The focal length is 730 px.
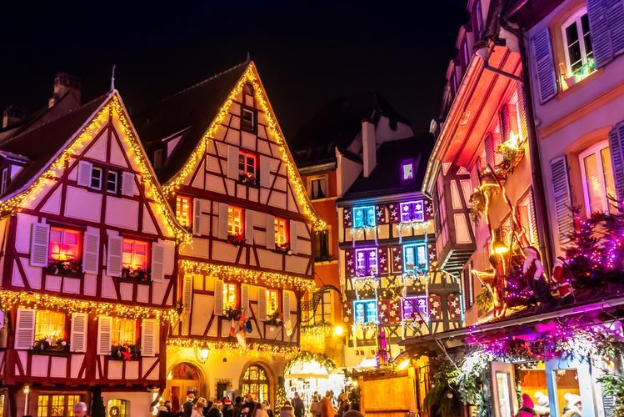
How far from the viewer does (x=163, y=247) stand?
26.4 metres

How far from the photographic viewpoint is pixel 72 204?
24135 mm

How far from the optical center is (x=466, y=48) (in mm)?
19056

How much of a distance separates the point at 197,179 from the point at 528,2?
1808cm

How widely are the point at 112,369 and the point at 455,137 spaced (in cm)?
1342

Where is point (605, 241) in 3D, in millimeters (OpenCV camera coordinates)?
(4113, 461, 10408)

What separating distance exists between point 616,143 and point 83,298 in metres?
17.6

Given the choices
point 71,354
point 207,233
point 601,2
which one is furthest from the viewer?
point 207,233

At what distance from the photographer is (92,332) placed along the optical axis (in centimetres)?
2382

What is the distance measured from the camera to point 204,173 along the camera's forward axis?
29637 mm

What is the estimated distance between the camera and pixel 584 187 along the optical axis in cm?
1255

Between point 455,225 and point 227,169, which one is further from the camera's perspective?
point 227,169

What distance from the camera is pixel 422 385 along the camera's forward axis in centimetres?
1626

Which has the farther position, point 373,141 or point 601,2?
point 373,141

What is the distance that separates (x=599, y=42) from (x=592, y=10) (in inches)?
24.5

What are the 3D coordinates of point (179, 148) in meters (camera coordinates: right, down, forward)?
(-5.54, -2.52, 30.34)

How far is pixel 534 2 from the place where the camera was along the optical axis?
13.6 meters

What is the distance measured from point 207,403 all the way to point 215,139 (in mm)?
10637

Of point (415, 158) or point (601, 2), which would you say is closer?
point (601, 2)

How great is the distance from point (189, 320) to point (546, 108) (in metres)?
17.8

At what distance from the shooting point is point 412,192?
3653cm

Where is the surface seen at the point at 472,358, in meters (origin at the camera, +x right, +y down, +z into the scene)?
(2.76, 2.57, 12.69)

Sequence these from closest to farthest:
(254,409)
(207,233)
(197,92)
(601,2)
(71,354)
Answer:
(601,2) < (254,409) < (71,354) < (207,233) < (197,92)
